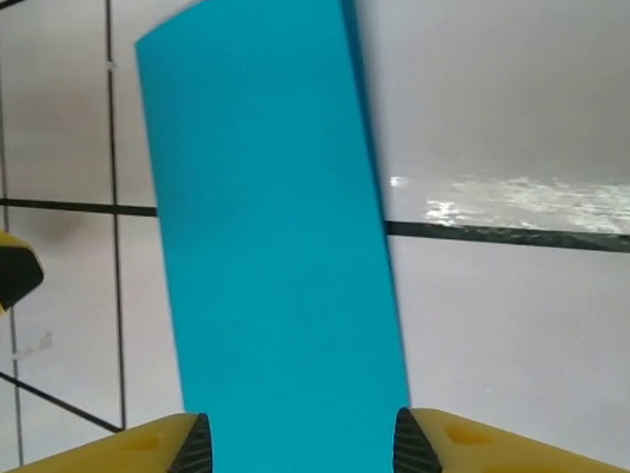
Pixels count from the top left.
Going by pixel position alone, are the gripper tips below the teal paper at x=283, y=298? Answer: yes
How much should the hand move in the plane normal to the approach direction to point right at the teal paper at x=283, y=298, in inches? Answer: 0.2 inches left and 1.1 inches down
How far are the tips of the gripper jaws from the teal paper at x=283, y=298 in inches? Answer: 3.6 inches
